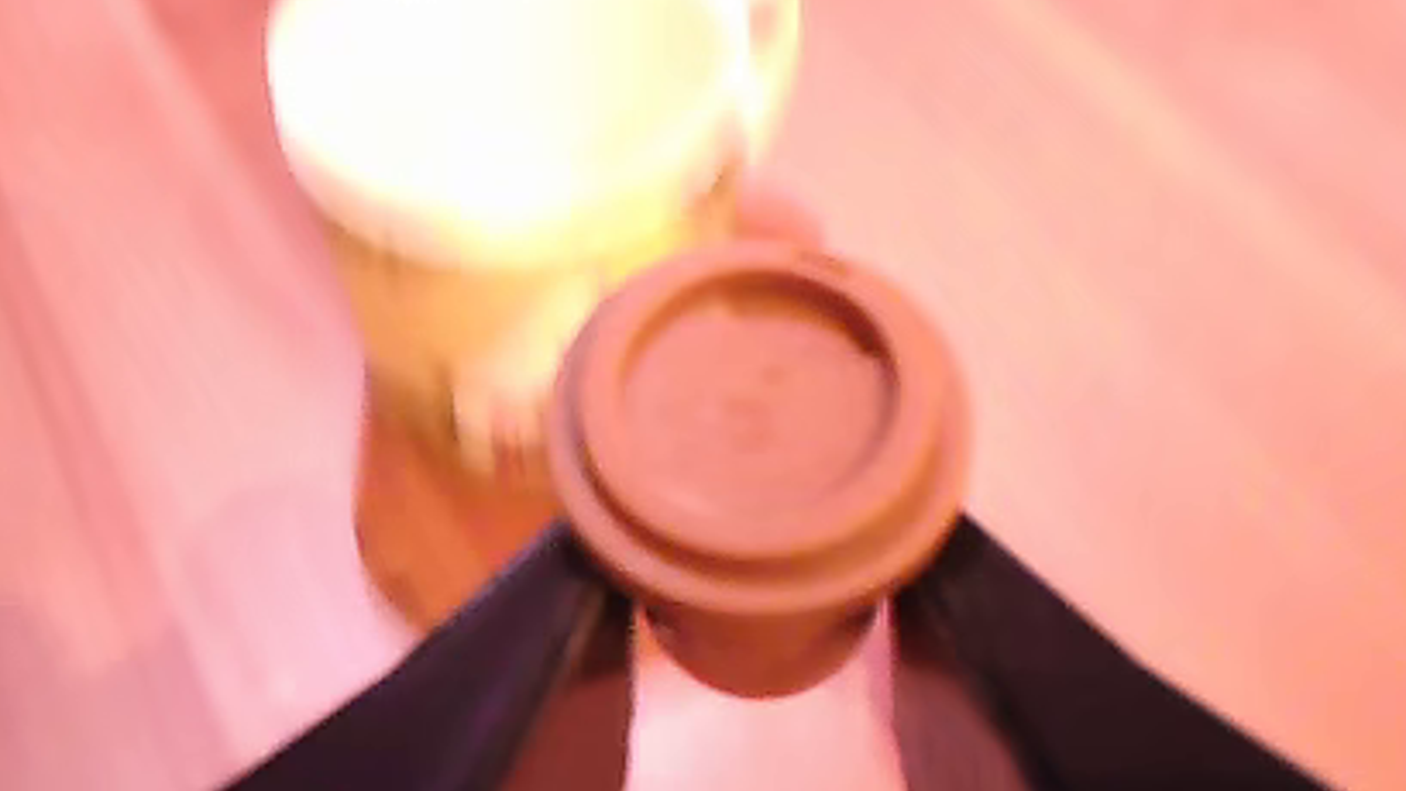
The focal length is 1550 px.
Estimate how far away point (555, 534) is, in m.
0.114
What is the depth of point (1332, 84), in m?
0.364
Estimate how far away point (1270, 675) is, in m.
0.265
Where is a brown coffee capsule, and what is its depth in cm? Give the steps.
Location: (761, 424)
Edges: (611, 296), (900, 586)
Apparent size = sqrt((900 - 611)^2 + (586 - 296)^2) = 409 px
Physical size ≈ 2.6 cm
Depth = focal length * physical size / apparent size = 1550 * 2.6 / 409 = 9.9 cm
